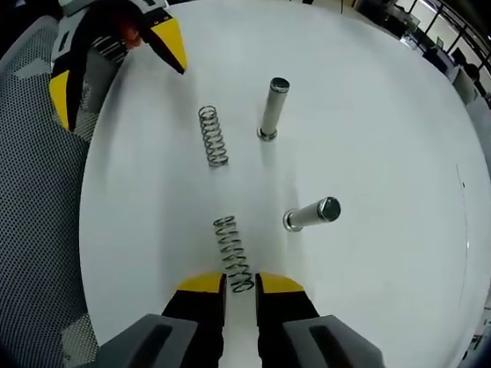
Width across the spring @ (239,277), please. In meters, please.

It's about 0.016 meters across.

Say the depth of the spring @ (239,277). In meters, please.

Its depth is about 0.122 meters.

